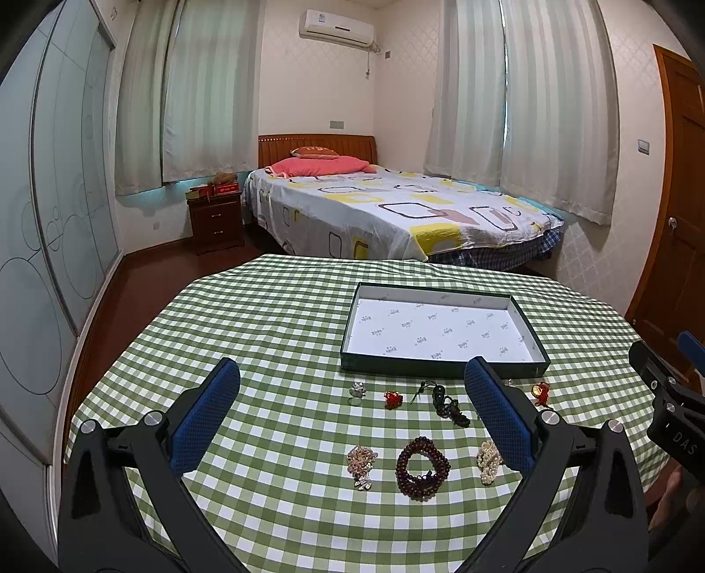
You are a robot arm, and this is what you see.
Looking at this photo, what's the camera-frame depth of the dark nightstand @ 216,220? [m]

1.962 metres

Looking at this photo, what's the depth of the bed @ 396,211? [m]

0.934 metres

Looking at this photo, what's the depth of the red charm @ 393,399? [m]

0.313 metres

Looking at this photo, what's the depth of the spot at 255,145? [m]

2.093 metres

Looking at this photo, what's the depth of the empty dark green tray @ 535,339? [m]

0.383 metres

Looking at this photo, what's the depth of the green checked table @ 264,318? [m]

0.480 metres

